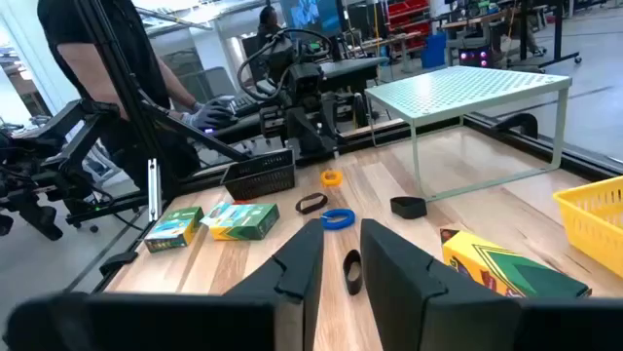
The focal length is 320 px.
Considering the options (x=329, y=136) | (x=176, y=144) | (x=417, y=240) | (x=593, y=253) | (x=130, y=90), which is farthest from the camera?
(x=176, y=144)

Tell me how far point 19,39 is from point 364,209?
12.794 ft

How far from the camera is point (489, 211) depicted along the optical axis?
0.427 m

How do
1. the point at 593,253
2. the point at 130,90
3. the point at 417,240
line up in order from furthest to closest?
1. the point at 130,90
2. the point at 417,240
3. the point at 593,253

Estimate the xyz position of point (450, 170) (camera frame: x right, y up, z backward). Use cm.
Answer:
(24.6, 1.2, -56.0)

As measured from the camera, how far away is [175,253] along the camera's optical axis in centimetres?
52.3

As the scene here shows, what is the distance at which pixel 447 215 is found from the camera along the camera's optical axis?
0.442 m

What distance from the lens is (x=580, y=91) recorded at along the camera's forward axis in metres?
3.211

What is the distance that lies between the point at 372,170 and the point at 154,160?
19.83 inches

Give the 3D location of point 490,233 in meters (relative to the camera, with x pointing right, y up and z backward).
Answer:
(0.219, -0.070, -0.386)

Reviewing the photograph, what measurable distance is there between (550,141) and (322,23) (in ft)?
2.673

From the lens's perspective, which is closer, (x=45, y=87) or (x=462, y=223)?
(x=462, y=223)

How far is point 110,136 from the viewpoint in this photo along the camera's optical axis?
0.805 meters

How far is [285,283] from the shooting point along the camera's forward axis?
0.207 feet

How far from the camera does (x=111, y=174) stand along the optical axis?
3.121 m

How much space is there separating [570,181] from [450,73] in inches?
12.15

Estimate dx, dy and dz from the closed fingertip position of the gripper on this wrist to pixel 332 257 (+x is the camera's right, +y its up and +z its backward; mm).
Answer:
(17, -88, -309)

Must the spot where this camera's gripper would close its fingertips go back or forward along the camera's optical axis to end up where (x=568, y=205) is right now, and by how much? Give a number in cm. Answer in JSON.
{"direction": "forward", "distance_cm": 20.0}

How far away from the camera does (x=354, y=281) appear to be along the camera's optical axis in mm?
357

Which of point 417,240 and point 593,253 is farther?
point 417,240

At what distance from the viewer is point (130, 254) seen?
0.550 meters

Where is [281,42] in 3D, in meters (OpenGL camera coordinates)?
(-0.056, 0.252, -0.594)

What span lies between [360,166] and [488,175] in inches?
9.83

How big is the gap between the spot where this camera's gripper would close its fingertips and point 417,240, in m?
0.331

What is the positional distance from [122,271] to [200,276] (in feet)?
0.538

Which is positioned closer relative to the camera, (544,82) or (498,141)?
(544,82)

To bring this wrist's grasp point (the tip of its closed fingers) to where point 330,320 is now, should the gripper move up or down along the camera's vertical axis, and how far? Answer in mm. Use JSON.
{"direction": "down", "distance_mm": 129}
